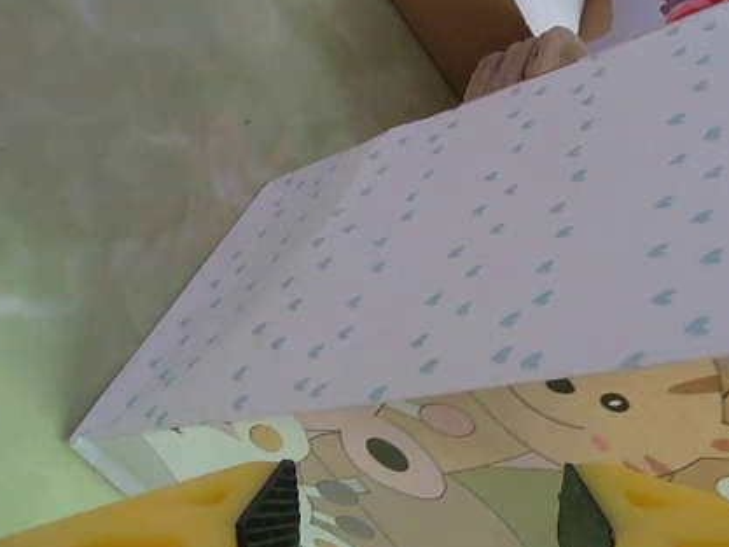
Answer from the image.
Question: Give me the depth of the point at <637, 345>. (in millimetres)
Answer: 98 mm.

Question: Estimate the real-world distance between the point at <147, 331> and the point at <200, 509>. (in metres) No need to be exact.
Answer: 0.13 m.

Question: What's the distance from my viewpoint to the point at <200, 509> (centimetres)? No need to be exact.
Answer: 8 cm.

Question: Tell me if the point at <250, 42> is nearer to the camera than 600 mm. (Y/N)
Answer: Y.

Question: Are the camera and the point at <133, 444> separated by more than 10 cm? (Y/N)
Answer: Y.

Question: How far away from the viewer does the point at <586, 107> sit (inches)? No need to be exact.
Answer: 6 in.

